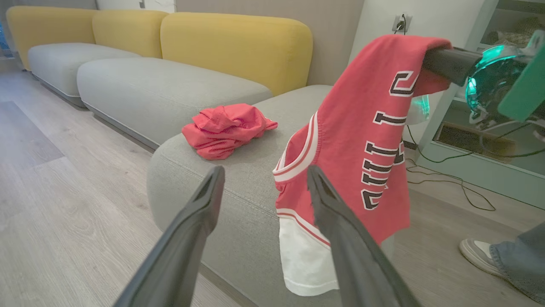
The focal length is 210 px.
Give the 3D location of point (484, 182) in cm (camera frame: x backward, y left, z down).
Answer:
(-104.5, -113.4, 19.2)

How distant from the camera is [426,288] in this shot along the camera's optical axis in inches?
22.95

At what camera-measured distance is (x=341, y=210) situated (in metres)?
0.080

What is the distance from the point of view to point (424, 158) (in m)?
1.182

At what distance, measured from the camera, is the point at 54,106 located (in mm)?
1461

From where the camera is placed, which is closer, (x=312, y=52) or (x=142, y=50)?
(x=312, y=52)

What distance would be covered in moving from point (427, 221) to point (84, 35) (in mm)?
3175

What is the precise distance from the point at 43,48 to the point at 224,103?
186.6cm

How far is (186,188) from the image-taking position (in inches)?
17.10

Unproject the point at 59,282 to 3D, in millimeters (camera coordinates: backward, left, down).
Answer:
(-500, 549, 356)

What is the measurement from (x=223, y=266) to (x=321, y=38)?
49.71 inches

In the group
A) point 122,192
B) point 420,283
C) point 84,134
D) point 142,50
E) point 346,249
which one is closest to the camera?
point 346,249

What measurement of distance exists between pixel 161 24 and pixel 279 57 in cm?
111.6

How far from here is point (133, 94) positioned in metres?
0.946

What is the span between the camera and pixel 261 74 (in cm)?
121.8

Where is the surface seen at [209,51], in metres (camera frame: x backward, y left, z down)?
(-1.382, 0.409, -0.629)

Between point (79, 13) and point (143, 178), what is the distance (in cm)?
225.7

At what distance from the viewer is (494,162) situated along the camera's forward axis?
99.1 cm

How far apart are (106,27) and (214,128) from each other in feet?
7.840

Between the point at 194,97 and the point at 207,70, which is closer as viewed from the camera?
the point at 194,97

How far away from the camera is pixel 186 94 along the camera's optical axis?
0.837 meters

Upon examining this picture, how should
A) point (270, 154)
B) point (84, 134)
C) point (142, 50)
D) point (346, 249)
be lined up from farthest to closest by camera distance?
point (142, 50) → point (84, 134) → point (270, 154) → point (346, 249)

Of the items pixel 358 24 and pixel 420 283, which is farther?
pixel 358 24
